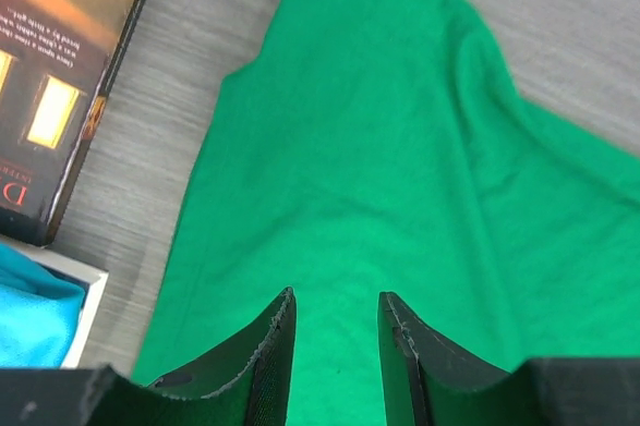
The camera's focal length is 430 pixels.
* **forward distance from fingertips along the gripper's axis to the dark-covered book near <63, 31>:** 6 inches
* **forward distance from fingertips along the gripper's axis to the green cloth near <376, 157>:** 5 inches
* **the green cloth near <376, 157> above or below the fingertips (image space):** Above
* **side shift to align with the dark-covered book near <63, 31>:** 6 inches left
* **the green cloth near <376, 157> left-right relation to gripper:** Right
